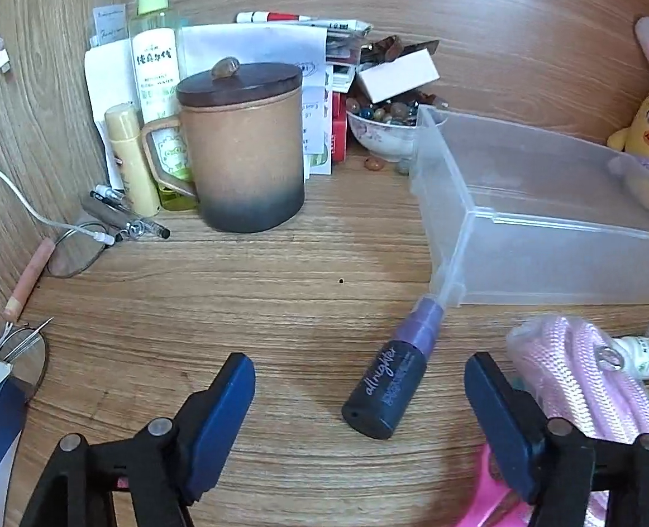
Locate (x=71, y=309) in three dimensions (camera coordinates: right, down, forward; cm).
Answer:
(-19.2, 3.3, 20.5)

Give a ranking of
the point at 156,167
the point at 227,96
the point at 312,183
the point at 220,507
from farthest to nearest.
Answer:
the point at 312,183 > the point at 156,167 > the point at 227,96 > the point at 220,507

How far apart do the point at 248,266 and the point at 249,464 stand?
5.27 inches

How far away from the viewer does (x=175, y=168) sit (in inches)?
10.10

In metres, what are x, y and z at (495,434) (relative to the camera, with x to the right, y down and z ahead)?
(0.046, 0.047, 0.077)

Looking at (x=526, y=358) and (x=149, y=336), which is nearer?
(x=526, y=358)

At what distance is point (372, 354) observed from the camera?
0.18 m

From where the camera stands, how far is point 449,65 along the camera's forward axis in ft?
1.09

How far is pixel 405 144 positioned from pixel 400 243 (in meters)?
0.11

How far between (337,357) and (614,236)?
17.9cm

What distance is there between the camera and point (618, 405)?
0.350 feet

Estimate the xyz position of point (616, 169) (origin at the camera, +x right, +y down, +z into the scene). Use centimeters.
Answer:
(31.4, -10.6, 26.3)

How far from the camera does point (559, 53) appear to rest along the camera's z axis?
29.3cm

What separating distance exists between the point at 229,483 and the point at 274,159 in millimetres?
194

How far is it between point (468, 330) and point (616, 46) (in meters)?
0.45

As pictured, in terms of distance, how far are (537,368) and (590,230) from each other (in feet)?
0.29

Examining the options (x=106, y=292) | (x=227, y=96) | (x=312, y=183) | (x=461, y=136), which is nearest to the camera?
(x=227, y=96)

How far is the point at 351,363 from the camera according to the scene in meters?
0.18

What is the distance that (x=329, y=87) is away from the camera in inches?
10.53

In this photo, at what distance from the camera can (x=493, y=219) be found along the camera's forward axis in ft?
0.49

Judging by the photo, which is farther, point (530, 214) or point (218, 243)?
point (530, 214)

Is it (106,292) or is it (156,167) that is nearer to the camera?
(106,292)

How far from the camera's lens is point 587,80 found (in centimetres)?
30.6
